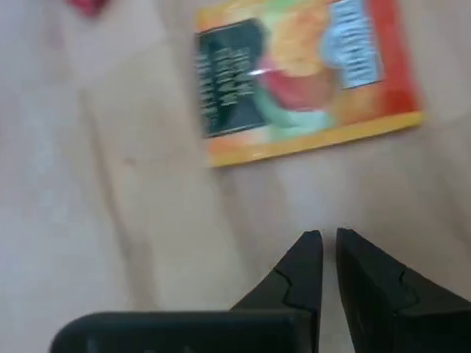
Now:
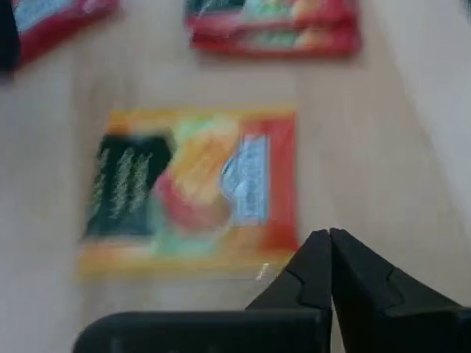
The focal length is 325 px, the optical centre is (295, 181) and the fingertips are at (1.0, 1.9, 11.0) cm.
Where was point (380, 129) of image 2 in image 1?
out of view
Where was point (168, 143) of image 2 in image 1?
[257, 28]
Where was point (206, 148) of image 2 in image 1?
[297, 23]
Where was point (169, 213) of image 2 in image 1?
[276, 97]
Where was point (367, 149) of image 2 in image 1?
out of view
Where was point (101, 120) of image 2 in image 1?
[189, 22]
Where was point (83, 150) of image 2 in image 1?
[180, 56]
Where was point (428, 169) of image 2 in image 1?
out of view
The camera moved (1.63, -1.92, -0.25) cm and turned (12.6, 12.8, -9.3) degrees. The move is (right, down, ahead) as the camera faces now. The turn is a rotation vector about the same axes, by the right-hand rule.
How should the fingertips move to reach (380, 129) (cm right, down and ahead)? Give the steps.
Match in image 1: out of view, so can't triangulate
Depth ~ 13.5 cm
Right of the camera = (x - centre x) * depth / focal length = (380 - 295) * 13.5 / 325 = 3.5 cm
Down from the camera = (y - centre y) * depth / focal length = (129 - 181) * 13.5 / 325 = -2.2 cm
Offset = (right, down, depth) - fingertips = (3.5, -2.2, 13.5) - (1.0, 1.9, 11.0) = (2.5, -4.1, 2.5) cm
Is that point where the fingertips would close? no
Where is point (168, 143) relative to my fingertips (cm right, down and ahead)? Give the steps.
Match in image 1: (257, 28)
Lens distortion: small
Corrected for the turn = (257, 28) rotated by (-12.6, -12.8, 9.3) degrees = (206, 94)
Disparity in y = 94 - 143 = -49 px
Pixels from centre = 94 - 181 = -87 px
Depth = (focal length * move down - pixels from centre * move ahead) / disparity = (325 * (-1.92) - (-87) * (-0.25)) / (-49) = (-624 - 21.75) / (-49) = -645.75 / (-49) = 13.2 cm
Right of the camera = (x - centre x) * depth / focal length = (168 - 295) * 13.2 / 325 = -5.2 cm
Down from the camera = (y - centre y) * depth / focal length = (143 - 181) * 13.2 / 325 = -1.5 cm
Offset = (right, down, depth) - fingertips = (-5.2, -1.5, 13.2) - (1.0, 1.9, 11.0) = (-6.2, -3.4, 2.2) cm
Is that point where the fingertips would close? no
